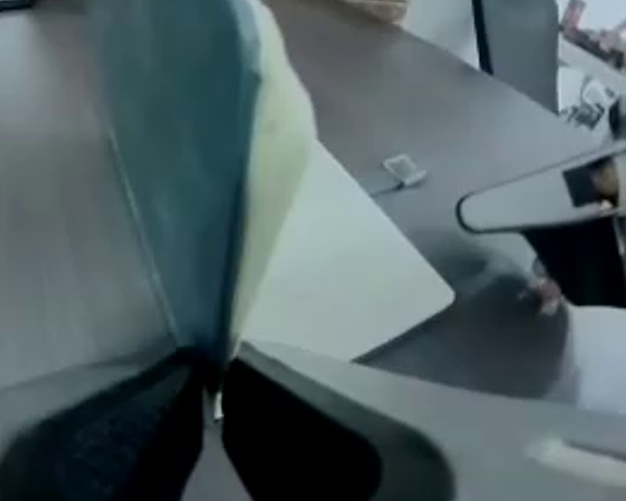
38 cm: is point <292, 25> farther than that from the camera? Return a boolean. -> True
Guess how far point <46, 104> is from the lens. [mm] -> 227 mm.
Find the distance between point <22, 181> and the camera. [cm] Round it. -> 17 cm.
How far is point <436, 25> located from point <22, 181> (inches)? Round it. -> 44 in.
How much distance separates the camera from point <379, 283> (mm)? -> 203 mm.
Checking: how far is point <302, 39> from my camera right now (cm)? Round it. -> 46 cm.
